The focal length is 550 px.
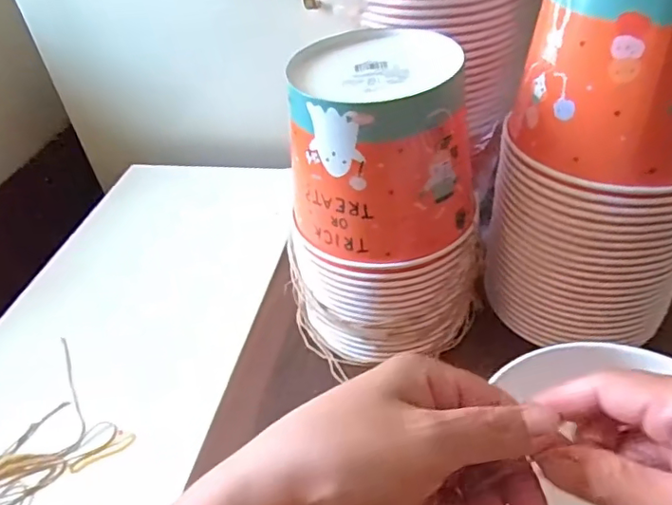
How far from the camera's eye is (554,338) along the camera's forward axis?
0.520 metres

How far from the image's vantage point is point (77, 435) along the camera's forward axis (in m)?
0.486

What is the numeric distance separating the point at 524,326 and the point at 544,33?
0.267m

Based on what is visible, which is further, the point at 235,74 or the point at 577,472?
the point at 235,74

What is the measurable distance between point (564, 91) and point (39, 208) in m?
1.011

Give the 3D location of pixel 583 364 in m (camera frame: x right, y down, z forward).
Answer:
(0.155, 0.070, 0.345)

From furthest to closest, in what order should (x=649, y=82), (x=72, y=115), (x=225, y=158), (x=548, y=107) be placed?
(x=225, y=158) → (x=72, y=115) → (x=548, y=107) → (x=649, y=82)

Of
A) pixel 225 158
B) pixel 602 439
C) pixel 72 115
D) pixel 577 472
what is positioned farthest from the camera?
pixel 225 158

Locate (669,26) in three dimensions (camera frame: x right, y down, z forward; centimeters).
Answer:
(19.4, -13.2, 32.2)

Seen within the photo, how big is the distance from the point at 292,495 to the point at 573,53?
32.1 cm

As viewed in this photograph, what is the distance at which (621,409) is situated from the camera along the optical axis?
216mm

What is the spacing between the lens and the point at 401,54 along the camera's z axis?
43.2 centimetres

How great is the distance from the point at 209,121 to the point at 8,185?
0.391m

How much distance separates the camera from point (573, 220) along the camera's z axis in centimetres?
46.8

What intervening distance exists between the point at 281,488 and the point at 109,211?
2.165 feet

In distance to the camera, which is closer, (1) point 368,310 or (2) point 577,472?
(2) point 577,472

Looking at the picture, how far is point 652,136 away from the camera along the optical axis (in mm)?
361

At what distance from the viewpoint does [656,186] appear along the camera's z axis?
0.386 meters

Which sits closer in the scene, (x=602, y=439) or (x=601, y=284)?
(x=602, y=439)

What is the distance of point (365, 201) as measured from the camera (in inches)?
16.05

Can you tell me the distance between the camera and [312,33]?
93.1 centimetres

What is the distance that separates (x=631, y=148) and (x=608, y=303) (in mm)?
168

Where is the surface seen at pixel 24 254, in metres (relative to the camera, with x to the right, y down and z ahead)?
(-0.595, 0.005, 1.054)
